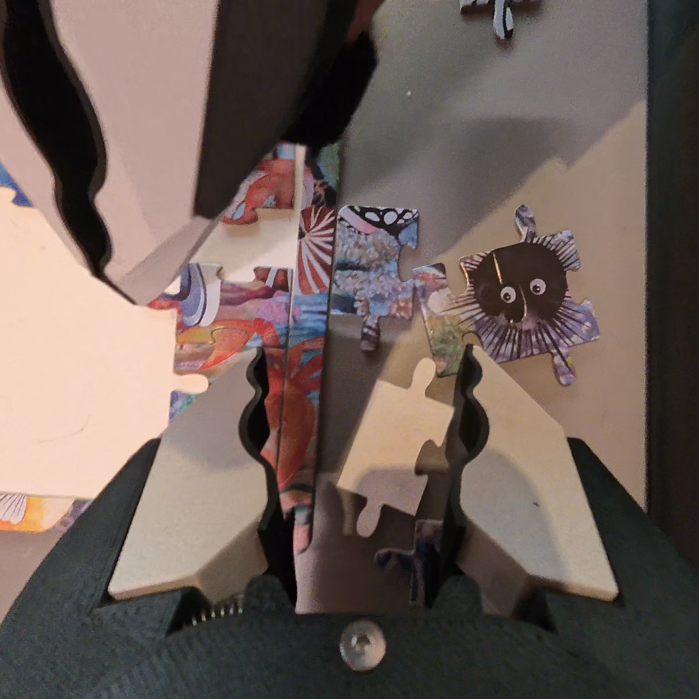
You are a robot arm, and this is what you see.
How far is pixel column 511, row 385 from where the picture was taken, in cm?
Roughly 10.5 cm from the viewpoint.

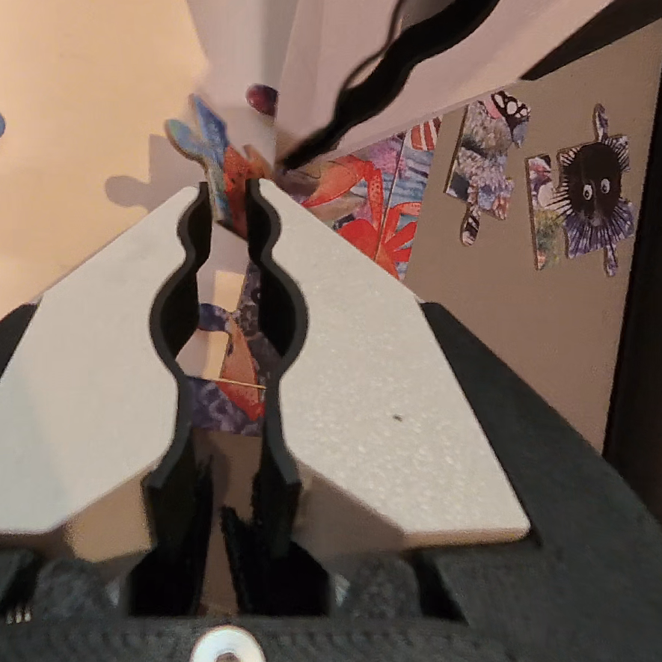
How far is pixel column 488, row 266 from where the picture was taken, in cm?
Roughly 24.9 cm from the viewpoint.

